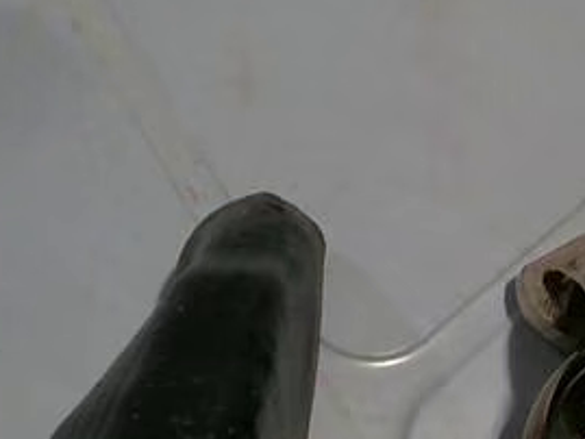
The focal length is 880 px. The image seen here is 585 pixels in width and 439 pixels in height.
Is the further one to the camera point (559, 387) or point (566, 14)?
point (566, 14)

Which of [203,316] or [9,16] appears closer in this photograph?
[203,316]

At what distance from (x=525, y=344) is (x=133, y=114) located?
0.189ft

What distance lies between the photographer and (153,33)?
0.405 feet

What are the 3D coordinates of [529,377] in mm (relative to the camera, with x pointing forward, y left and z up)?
(106, -29, -19)

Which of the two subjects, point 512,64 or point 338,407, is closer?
point 338,407

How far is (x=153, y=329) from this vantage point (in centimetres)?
7.9

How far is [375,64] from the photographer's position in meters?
0.12

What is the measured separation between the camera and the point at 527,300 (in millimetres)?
107

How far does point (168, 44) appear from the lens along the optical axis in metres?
0.12

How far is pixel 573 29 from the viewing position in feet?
0.43

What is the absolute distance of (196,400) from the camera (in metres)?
0.07

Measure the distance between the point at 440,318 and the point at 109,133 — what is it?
1.87 inches

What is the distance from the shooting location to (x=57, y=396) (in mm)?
101

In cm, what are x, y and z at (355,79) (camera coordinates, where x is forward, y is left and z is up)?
(12.3, -0.9, 2.0)

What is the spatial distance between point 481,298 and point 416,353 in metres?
0.01

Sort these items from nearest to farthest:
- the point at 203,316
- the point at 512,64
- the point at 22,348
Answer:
the point at 203,316 → the point at 22,348 → the point at 512,64

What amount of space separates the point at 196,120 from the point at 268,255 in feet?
0.10

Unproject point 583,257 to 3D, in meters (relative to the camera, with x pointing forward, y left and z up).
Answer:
(0.112, -0.038, -0.005)

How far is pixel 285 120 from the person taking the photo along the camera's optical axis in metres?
0.12

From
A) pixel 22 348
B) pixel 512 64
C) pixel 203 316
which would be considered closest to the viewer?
pixel 203 316
